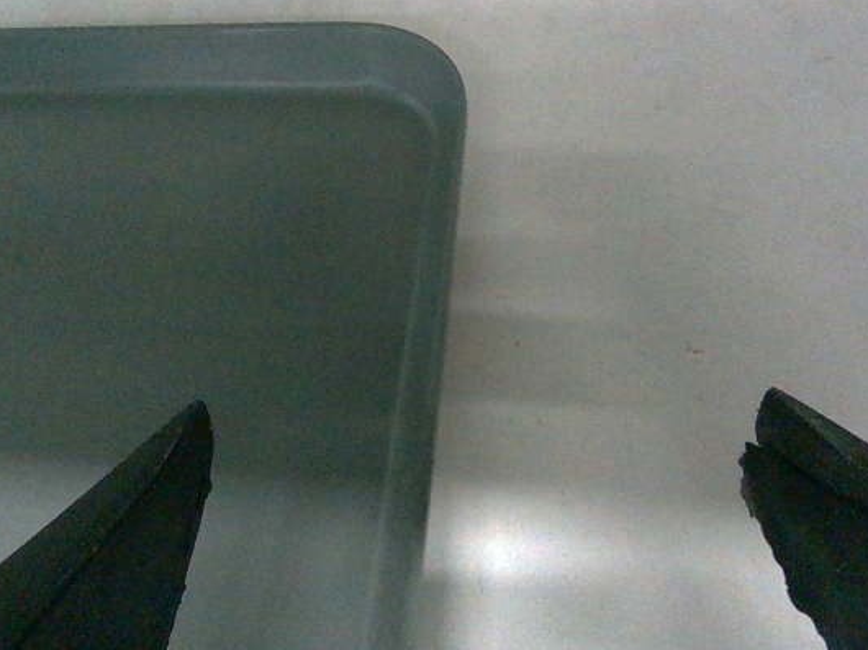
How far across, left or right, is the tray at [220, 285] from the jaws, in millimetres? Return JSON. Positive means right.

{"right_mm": -57}

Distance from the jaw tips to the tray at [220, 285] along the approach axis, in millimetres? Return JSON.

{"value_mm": 59}

